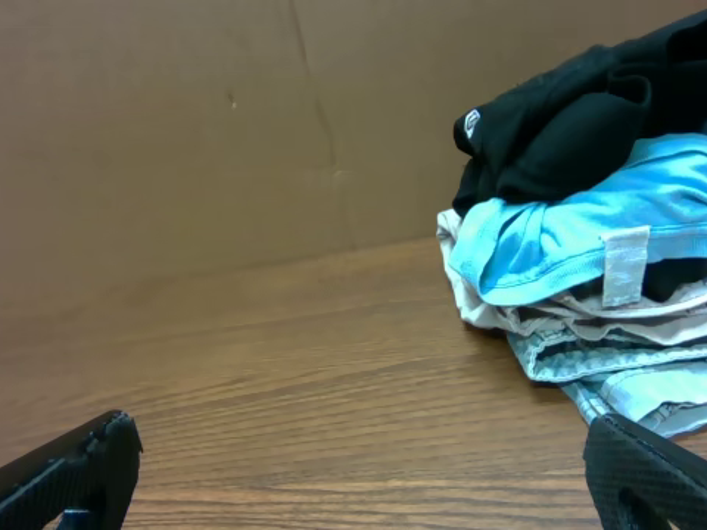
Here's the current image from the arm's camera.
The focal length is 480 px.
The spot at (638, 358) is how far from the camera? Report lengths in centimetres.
Depth: 30.1 cm.
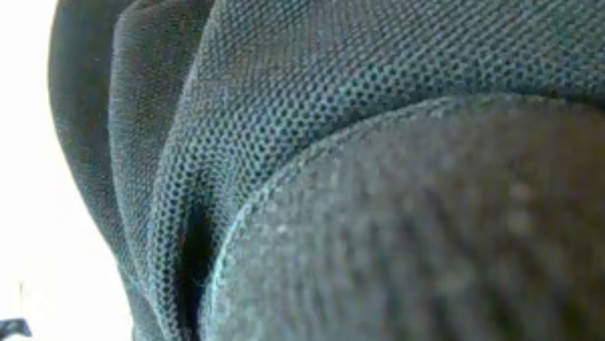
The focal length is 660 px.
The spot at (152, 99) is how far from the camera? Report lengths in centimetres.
Depth: 11.3 cm.
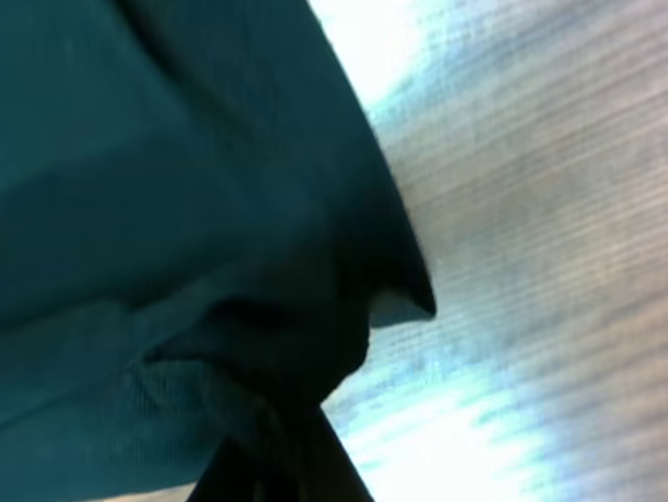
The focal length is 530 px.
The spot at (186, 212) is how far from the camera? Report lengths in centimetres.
Depth: 16.1 cm.
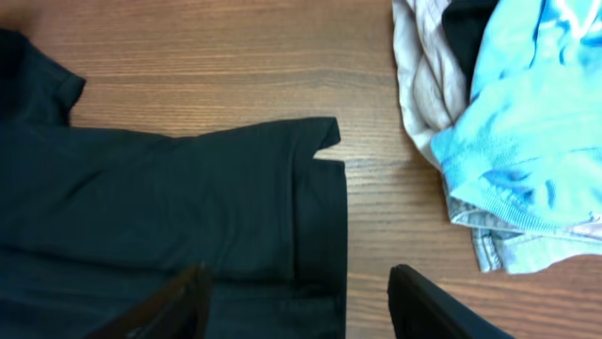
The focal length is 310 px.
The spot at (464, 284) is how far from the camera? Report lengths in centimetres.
Depth: 30.1 cm.
